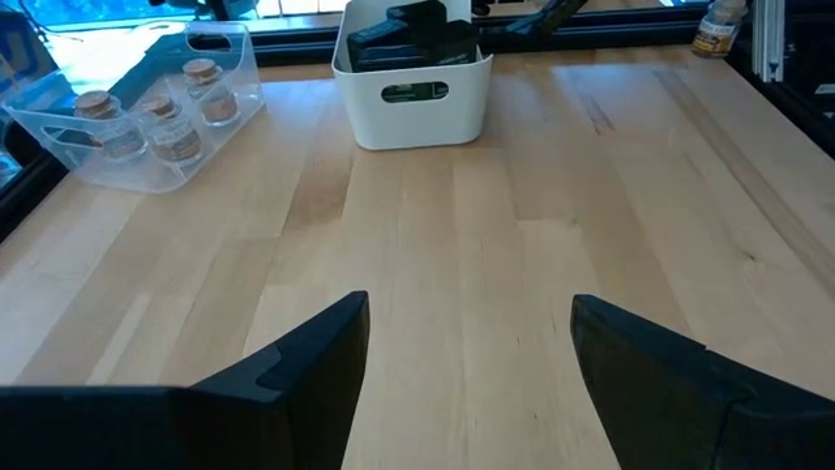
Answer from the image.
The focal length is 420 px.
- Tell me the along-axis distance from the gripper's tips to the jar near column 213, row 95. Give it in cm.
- 33.5 centimetres
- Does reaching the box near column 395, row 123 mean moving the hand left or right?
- left
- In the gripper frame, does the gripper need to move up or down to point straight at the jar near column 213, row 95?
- up
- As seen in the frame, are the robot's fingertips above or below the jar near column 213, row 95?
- below
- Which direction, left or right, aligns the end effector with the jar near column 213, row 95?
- left
